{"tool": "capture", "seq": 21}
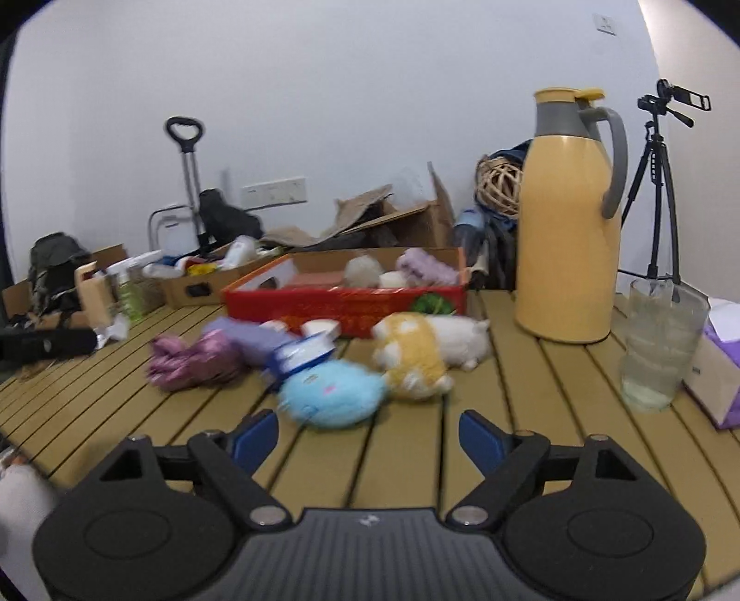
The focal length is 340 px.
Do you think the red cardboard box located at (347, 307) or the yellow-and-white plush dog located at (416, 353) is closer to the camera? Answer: The yellow-and-white plush dog.
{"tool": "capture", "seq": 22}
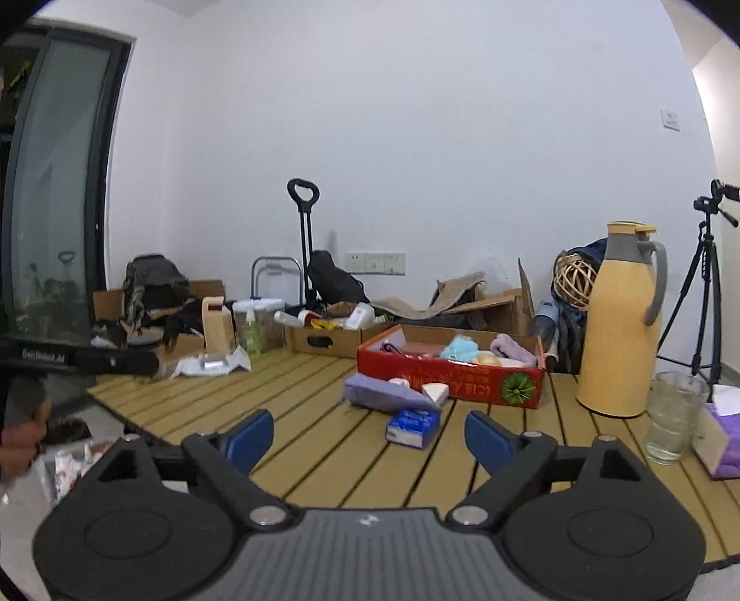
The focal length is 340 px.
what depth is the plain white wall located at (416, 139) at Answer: 121.1 cm.
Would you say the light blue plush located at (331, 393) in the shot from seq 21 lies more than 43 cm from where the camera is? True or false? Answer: False.
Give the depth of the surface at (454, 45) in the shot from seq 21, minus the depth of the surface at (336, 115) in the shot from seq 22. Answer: -48.5 cm.
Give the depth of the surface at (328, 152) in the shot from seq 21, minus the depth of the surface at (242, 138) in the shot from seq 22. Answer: -43.3 cm.
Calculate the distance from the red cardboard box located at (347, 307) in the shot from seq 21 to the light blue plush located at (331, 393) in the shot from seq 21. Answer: 16.3 cm.
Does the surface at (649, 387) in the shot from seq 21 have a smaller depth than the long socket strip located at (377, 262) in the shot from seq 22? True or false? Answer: True.
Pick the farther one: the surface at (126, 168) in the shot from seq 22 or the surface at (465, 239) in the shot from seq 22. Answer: The surface at (126, 168) in the shot from seq 22.
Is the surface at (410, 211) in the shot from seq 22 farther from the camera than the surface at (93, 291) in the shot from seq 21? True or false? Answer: True.
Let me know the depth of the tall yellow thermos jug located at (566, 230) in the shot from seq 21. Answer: 32.8 cm.
